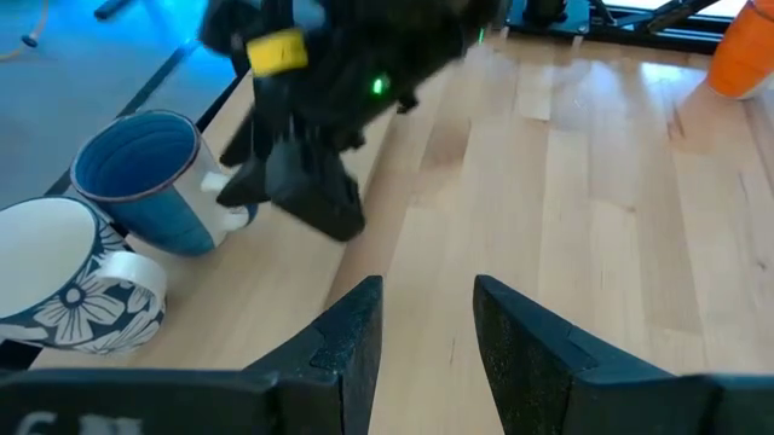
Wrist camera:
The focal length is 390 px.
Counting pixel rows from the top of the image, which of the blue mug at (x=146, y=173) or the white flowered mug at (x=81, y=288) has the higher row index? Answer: The white flowered mug
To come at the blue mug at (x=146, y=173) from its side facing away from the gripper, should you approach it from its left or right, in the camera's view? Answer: Left
